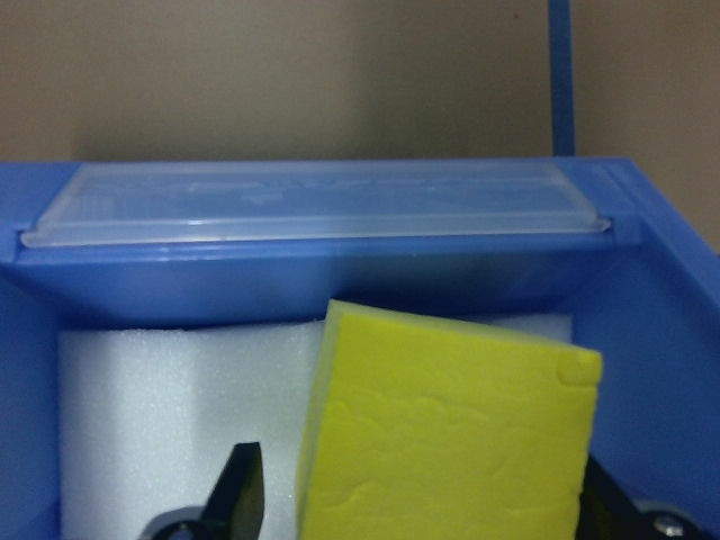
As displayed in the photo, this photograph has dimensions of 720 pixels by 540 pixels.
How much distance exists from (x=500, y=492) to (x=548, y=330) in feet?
0.300

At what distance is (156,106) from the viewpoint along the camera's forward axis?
205mm

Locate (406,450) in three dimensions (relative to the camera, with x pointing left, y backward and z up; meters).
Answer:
(-0.010, -0.124, -0.043)

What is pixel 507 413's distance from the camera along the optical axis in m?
0.123

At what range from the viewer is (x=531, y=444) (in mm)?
122

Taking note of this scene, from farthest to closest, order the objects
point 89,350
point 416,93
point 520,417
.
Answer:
point 416,93 → point 89,350 → point 520,417

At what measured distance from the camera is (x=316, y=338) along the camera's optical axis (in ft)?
0.615

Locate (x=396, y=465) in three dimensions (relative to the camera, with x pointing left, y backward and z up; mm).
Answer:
(-8, -124, -46)

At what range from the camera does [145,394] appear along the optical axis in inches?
7.20

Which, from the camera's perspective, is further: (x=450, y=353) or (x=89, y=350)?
(x=89, y=350)

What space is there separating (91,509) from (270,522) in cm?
6.1

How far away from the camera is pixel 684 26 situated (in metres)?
0.231

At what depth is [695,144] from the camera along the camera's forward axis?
0.749 feet

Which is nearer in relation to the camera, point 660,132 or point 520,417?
point 520,417

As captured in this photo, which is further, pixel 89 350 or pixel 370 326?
pixel 89 350

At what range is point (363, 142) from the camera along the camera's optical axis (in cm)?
21.3

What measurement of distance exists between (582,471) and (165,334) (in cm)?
13.9

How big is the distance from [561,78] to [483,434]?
0.550 feet

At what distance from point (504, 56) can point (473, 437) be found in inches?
6.52

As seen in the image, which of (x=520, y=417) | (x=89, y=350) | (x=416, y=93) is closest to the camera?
(x=520, y=417)

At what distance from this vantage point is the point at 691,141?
228 mm

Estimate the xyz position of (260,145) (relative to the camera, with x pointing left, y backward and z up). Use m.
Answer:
(0.042, -0.208, 0.050)
